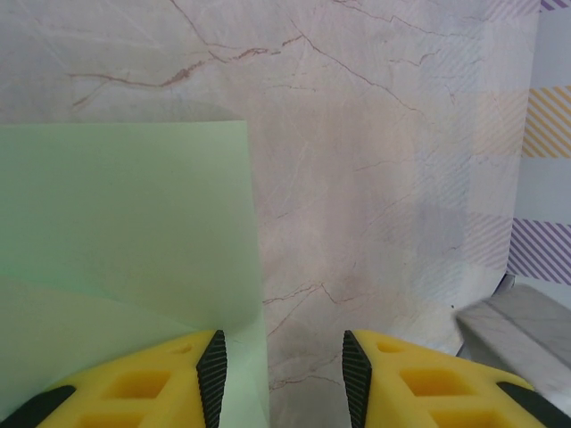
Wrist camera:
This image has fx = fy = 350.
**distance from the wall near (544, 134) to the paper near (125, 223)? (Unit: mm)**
531 mm

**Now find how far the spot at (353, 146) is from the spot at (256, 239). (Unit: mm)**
59 mm

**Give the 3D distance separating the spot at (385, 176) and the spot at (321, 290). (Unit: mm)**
63 mm

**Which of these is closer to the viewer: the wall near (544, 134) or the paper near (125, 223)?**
The paper

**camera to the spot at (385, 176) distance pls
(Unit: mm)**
161 mm

